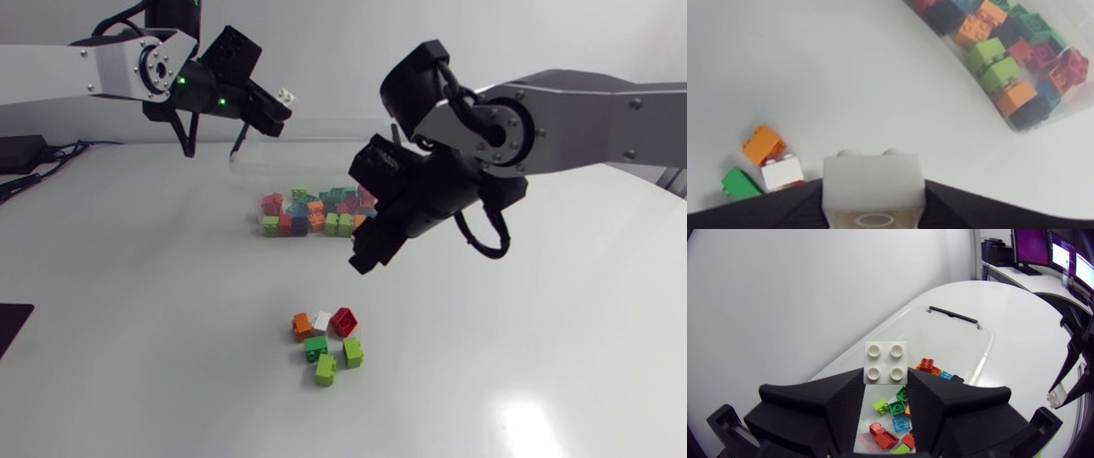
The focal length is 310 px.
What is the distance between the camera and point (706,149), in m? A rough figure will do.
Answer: 0.25 metres
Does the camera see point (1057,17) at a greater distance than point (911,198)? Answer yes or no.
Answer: yes
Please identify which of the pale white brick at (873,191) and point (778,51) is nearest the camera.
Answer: the pale white brick at (873,191)
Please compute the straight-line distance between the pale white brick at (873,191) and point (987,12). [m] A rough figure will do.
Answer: 0.21 metres
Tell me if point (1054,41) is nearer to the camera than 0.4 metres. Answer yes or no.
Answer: yes
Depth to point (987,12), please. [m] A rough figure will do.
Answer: 0.24 metres
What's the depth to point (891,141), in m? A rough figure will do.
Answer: 0.29 metres
